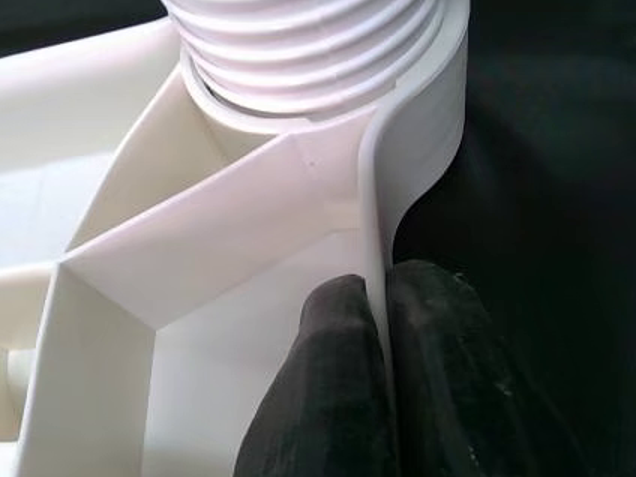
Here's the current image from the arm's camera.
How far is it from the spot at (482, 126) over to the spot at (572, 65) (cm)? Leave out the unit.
3.1
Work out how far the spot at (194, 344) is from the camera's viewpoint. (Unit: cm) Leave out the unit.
13.7
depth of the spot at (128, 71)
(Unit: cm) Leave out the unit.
15.5
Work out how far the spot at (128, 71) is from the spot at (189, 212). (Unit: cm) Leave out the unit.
5.3
